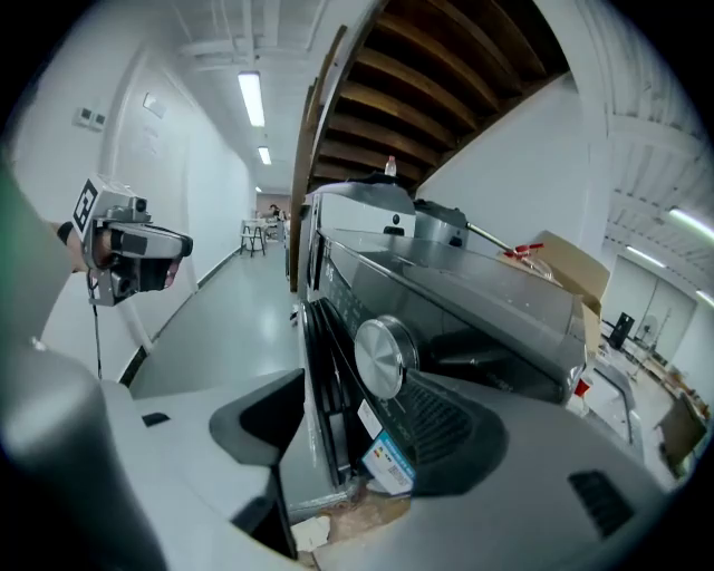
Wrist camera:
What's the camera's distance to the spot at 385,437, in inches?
Around 5.3 inches
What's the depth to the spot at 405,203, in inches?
Around 30.8 inches
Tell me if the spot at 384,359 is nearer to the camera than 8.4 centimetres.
No
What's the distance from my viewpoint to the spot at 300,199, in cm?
Around 152.6 centimetres
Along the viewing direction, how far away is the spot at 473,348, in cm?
Around 7.3 centimetres
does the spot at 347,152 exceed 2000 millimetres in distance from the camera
No
